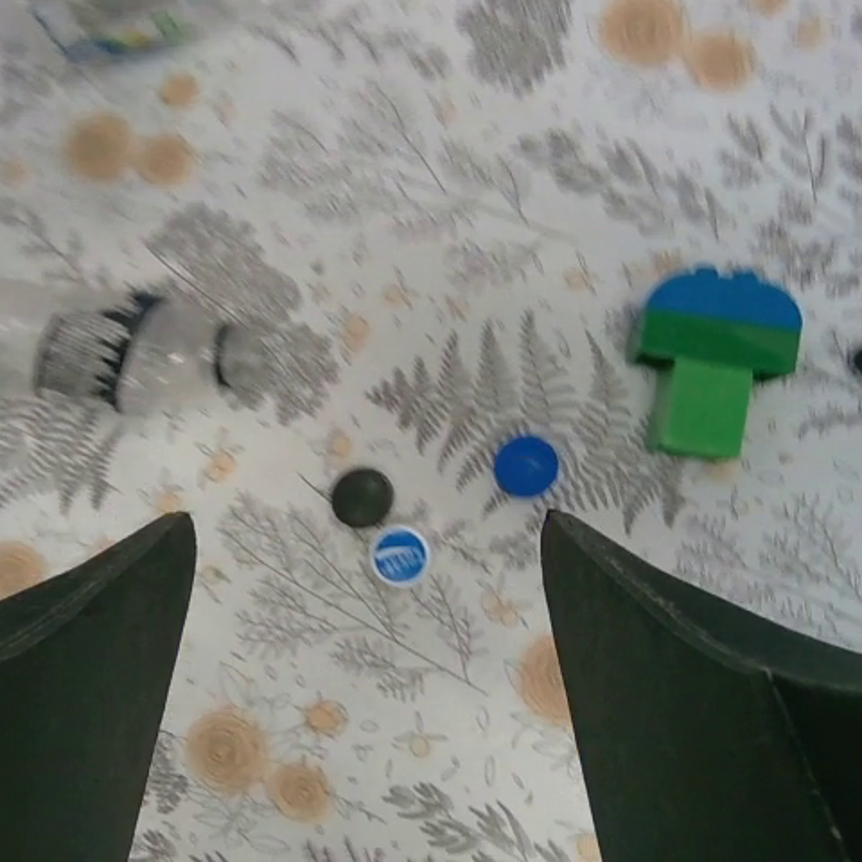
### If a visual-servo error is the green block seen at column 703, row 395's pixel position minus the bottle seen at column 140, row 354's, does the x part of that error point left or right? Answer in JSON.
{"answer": "right"}

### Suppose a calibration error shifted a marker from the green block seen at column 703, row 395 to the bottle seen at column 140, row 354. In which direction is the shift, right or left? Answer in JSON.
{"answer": "left"}

